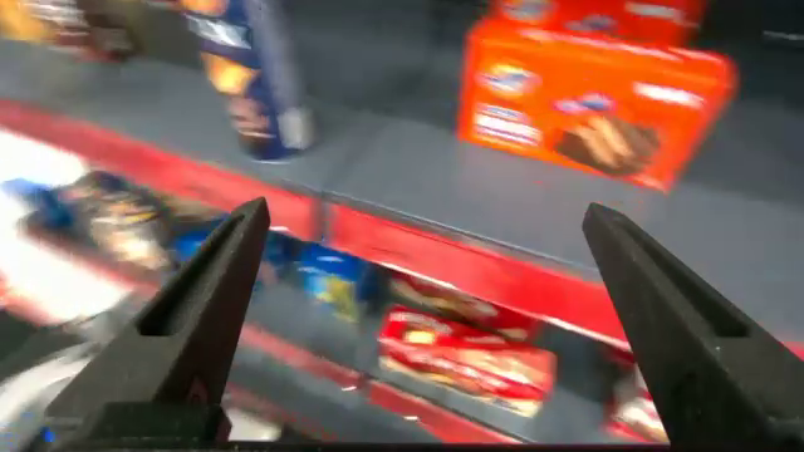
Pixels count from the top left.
the orange box @ (x=601, y=106) width across ... 11 cm.
distance from camera to the orange box @ (x=601, y=106) ... 31 cm.
real length of the orange box @ (x=601, y=106) ... 18 cm.
